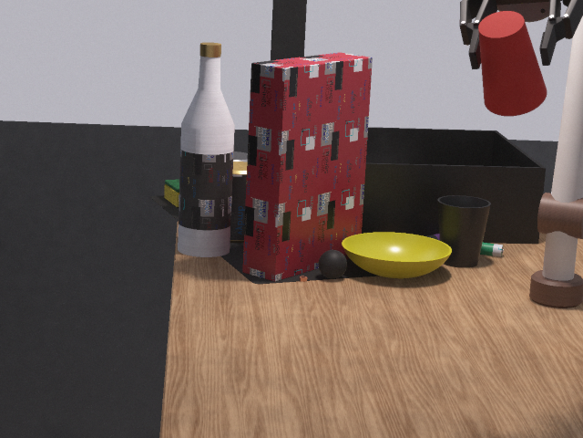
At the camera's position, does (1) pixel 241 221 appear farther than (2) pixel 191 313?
Yes

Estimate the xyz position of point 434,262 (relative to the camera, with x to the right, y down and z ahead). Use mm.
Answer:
(196, 59, 1944)

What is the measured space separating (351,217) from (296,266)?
13.1 cm

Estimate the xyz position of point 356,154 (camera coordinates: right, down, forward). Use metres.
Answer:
(0.093, -0.092, 2.021)

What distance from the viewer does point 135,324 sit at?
391.5cm

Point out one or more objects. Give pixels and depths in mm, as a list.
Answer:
- bottle (206,164): 1999 mm
- box (304,161): 1930 mm

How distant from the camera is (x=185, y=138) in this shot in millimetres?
2004

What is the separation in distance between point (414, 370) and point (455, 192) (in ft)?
1.936

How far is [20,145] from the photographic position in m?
6.158

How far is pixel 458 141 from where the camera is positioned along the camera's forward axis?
244.6 centimetres

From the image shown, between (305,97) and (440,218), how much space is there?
290 mm

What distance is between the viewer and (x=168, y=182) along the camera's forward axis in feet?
7.684

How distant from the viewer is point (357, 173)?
2.032m

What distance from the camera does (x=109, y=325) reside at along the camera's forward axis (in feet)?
12.784

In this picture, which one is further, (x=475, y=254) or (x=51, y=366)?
(x=51, y=366)

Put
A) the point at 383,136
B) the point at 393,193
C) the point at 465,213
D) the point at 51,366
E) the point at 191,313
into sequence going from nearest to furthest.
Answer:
the point at 191,313 → the point at 465,213 → the point at 393,193 → the point at 383,136 → the point at 51,366

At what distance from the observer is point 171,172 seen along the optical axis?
5.780m

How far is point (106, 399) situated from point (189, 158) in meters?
1.491
